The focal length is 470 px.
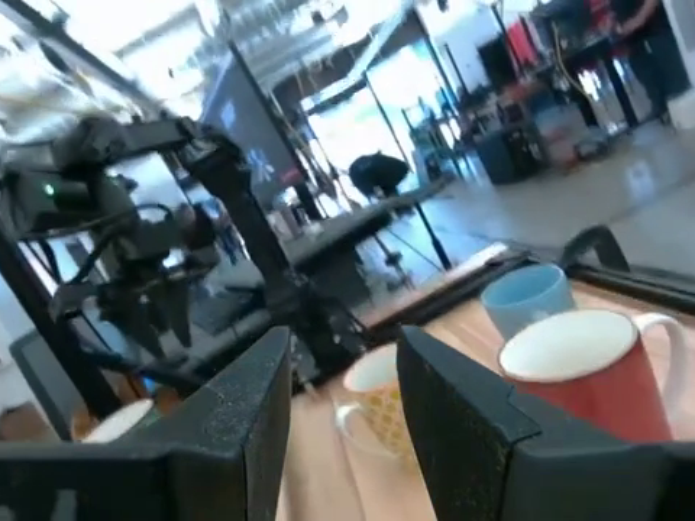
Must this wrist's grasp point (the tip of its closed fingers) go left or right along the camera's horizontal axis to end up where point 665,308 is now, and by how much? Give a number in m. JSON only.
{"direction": "right", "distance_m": 0.344}

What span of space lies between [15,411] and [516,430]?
14.365ft

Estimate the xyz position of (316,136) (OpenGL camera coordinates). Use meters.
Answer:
(-0.313, 1.202, -4.563)

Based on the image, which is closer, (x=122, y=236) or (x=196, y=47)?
(x=122, y=236)

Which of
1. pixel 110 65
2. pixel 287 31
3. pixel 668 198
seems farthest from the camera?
pixel 287 31

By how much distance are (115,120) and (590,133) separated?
4566 millimetres

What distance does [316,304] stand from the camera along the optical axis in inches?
30.90

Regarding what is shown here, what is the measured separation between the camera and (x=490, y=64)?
4419 millimetres

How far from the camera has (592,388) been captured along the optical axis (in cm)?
31.5

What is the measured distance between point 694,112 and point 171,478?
4.750m

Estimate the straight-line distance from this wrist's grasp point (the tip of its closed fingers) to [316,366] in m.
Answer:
0.693

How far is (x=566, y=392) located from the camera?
12.54 inches

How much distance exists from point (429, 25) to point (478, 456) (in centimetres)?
500.2

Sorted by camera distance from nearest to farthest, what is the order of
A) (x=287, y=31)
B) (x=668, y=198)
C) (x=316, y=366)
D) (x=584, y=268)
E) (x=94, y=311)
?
(x=94, y=311), (x=584, y=268), (x=316, y=366), (x=668, y=198), (x=287, y=31)

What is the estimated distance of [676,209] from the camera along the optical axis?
8.970 ft

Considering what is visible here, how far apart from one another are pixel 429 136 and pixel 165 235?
4.530 meters

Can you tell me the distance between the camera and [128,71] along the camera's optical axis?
4133 mm

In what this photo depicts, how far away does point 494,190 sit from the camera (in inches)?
196.53

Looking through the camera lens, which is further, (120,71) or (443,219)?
(443,219)

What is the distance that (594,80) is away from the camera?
13.776 ft

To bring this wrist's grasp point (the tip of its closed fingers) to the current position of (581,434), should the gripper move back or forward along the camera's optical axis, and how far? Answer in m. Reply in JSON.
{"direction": "back", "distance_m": 0.047}

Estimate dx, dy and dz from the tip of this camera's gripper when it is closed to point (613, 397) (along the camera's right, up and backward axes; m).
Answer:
(0.170, -0.070, -0.208)

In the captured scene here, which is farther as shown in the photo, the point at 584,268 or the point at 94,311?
the point at 584,268

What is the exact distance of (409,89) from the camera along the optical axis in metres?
4.667

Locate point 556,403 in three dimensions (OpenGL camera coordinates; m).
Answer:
(0.139, -0.095, -0.324)

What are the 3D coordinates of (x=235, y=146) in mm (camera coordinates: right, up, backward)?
(-179, 180, -732)

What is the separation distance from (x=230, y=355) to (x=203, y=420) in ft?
3.314
